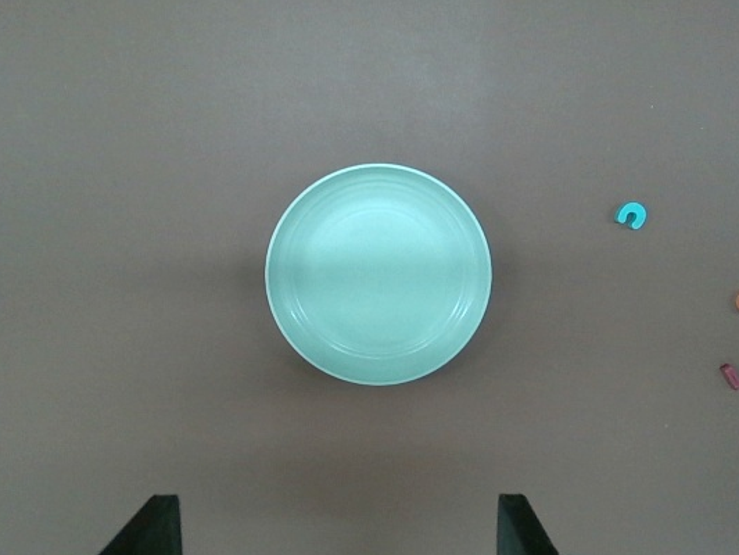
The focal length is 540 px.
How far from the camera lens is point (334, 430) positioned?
0.527 meters

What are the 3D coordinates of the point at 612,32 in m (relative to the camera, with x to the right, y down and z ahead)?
(0.202, -0.203, 0.452)

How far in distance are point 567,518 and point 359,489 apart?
22.1 centimetres

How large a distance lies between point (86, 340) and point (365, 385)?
269mm

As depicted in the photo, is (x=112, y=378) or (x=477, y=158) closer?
(x=477, y=158)

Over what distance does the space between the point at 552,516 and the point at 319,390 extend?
10.99 inches

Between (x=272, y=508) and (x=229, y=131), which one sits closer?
(x=229, y=131)

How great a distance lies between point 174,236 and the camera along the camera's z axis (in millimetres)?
488

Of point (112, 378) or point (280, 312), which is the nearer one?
point (280, 312)

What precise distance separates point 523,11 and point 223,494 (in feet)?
1.737

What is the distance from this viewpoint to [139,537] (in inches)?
4.83

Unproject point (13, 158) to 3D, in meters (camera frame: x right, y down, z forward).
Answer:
(-0.312, -0.104, 0.475)

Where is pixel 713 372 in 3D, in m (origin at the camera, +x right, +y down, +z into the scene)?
(0.336, 0.093, 0.513)

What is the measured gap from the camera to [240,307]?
0.502 m

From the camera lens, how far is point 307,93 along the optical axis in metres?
0.463

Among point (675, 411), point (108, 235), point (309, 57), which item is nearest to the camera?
point (309, 57)

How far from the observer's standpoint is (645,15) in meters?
0.449

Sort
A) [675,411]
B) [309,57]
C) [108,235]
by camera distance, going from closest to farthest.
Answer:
[309,57] → [108,235] → [675,411]

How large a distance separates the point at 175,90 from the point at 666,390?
1.746 feet

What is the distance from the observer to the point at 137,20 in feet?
1.482

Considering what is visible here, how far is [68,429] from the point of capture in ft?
1.731

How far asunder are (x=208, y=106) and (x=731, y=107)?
1.474 feet

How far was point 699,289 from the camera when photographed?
19.54 inches
